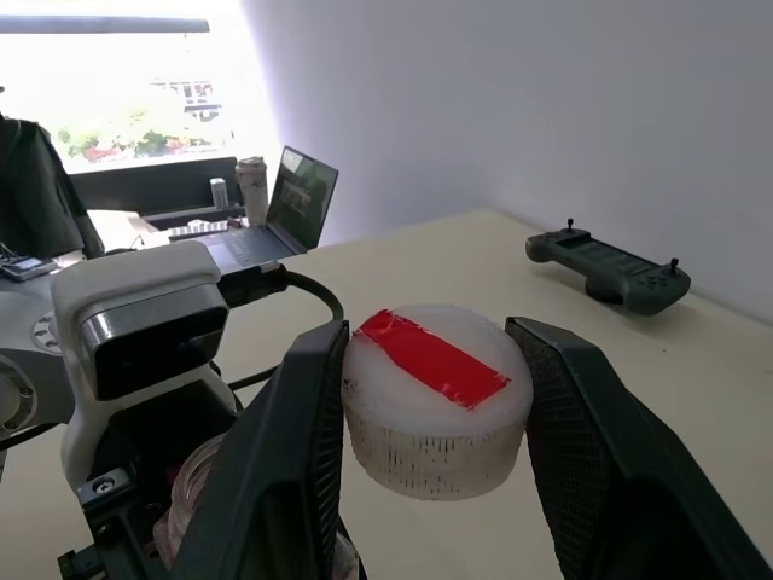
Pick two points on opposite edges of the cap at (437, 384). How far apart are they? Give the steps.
Physical span ≈ 3.8 cm
Endpoints: (437, 305), (437, 499)
Span in pixels = 499 - 305 = 194 px
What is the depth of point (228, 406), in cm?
18.4
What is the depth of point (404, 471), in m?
0.085
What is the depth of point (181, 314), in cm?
13.8
